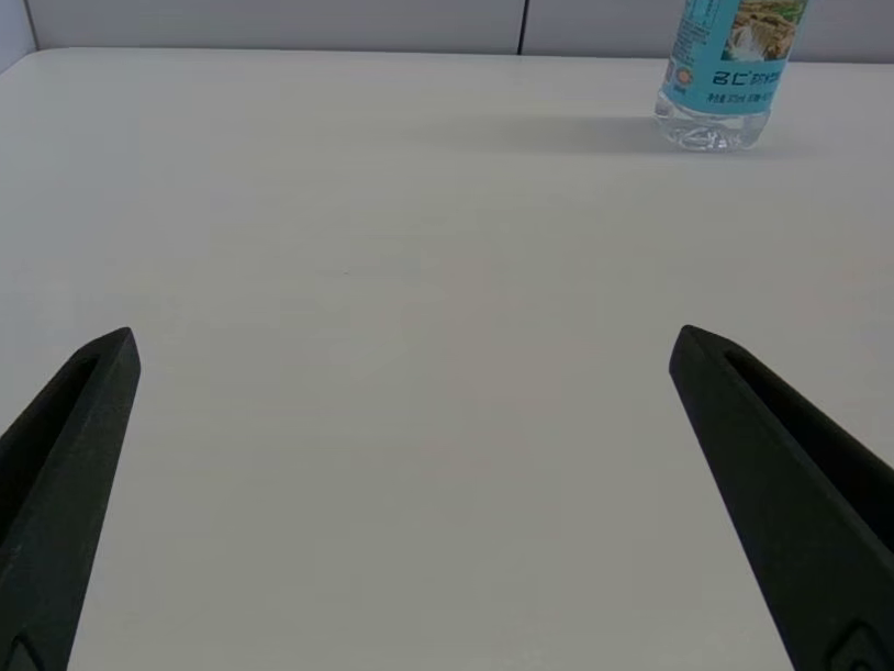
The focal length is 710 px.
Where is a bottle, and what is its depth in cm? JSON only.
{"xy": [742, 11], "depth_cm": 38.1}
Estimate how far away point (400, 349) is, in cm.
28.7
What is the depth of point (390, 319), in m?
0.30
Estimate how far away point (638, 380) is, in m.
0.27
